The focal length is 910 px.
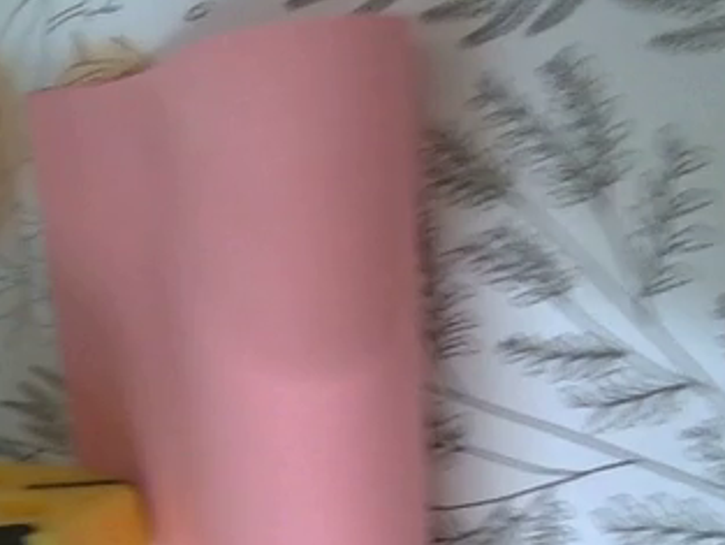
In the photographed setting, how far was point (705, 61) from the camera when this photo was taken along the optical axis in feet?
0.424

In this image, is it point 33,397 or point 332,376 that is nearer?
point 332,376

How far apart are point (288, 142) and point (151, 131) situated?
1.47 inches

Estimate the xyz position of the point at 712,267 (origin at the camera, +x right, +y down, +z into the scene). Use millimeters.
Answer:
(47, 0, 133)

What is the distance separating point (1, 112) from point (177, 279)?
54mm

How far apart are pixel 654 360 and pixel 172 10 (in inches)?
3.77

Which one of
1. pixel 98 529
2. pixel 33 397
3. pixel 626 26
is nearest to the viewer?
pixel 626 26

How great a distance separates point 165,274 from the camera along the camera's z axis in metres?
0.162

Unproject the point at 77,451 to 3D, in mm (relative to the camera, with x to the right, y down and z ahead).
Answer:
(-60, 37, 182)

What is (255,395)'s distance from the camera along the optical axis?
14.7 cm

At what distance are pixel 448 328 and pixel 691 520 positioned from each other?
4.6cm

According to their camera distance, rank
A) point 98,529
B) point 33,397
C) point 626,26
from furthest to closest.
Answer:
point 33,397 → point 98,529 → point 626,26

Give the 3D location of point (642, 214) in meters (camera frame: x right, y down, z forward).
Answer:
(0.038, -0.008, 0.135)

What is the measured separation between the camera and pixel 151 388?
6.73 inches

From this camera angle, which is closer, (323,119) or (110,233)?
(323,119)

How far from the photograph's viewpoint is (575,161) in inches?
5.39

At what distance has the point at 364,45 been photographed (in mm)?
135

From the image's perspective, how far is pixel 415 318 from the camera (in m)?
0.147

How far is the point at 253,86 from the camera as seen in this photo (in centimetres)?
13.8

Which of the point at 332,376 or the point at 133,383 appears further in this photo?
the point at 133,383

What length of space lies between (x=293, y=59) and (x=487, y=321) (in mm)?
49

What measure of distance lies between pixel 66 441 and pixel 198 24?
88 millimetres

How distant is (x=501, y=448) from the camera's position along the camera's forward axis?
147 mm
